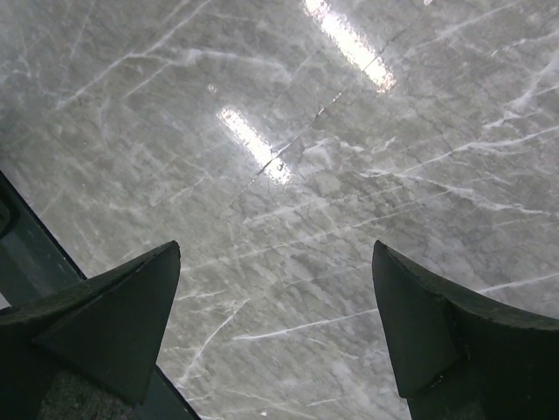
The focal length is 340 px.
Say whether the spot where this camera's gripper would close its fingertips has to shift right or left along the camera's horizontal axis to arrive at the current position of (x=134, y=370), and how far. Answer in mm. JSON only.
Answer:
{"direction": "left", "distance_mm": 42}

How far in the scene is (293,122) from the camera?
0.28m

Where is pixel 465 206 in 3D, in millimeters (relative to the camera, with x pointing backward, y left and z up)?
(-248, -130, 2)

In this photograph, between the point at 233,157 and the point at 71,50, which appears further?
the point at 71,50

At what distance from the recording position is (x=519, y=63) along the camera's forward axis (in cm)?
22.2

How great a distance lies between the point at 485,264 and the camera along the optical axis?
0.826 feet

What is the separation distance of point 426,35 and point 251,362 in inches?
12.42

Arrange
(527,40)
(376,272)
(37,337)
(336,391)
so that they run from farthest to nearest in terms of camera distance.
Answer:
(336,391), (527,40), (376,272), (37,337)

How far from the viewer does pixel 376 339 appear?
0.29m

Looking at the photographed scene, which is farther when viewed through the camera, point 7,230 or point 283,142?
point 7,230

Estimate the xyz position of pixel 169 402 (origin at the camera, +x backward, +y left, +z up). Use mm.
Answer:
(-376, 129, -214)

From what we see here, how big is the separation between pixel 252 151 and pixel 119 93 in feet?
0.48

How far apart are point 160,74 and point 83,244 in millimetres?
205

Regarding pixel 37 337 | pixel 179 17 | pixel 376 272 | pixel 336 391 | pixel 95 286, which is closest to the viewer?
pixel 37 337

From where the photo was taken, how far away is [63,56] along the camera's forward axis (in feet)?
1.09

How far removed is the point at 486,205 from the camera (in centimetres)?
24.4

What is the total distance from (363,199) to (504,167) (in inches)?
3.90

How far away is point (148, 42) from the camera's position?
30.2 cm

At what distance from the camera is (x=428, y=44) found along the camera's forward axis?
23.6 cm

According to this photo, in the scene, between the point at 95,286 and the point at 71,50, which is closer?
the point at 95,286

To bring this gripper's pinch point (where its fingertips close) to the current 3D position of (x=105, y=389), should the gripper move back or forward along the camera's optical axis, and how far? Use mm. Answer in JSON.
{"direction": "back", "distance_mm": 59}

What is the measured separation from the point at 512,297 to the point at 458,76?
0.537 feet

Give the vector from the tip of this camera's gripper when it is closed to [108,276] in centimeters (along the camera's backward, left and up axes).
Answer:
(4.4, 4.9, -0.2)

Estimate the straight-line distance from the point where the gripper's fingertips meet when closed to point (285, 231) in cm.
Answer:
14.7

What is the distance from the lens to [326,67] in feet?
0.85

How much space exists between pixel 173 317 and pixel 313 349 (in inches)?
5.83

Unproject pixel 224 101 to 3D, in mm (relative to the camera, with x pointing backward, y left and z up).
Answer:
(-291, 53, 90)
